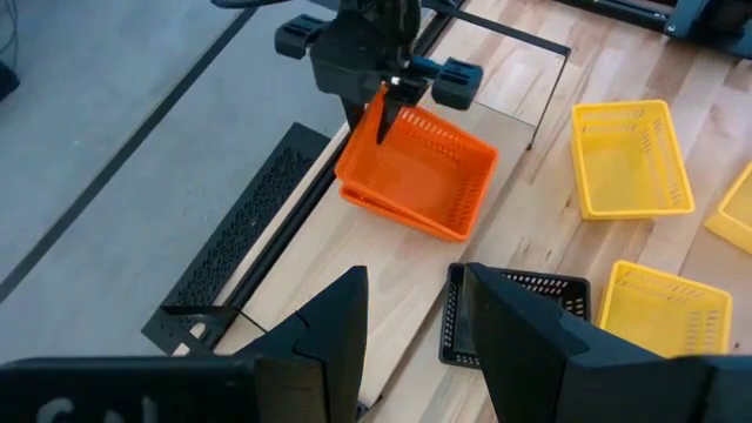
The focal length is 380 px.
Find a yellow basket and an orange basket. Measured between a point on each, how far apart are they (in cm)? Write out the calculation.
Yellow basket: at (632, 183), depth ~ 50.5 cm
Orange basket: at (416, 176), depth ~ 49.2 cm
Offset across the image ~ 29.1 cm
Depth offset = 50.5 - 49.2 = 1.3 cm
Total distance = sqrt(offset across the image**2 + depth offset**2) = sqrt(29.1**2 + 1.3**2) = 29.1 cm
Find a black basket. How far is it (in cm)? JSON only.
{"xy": [562, 288], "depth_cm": 44.6}
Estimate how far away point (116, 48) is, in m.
2.038
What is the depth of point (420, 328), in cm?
47.6
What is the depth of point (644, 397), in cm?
4.3
